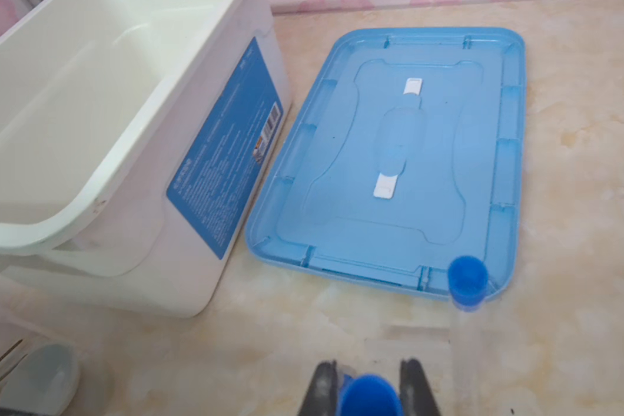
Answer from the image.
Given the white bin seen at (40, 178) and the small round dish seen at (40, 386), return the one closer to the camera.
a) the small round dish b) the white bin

a

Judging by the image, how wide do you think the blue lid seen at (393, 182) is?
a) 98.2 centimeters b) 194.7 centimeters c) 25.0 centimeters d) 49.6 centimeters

c

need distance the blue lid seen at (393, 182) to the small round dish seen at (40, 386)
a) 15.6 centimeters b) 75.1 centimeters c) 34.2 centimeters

c

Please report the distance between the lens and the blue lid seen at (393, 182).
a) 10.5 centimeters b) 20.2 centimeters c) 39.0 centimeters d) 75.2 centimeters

c

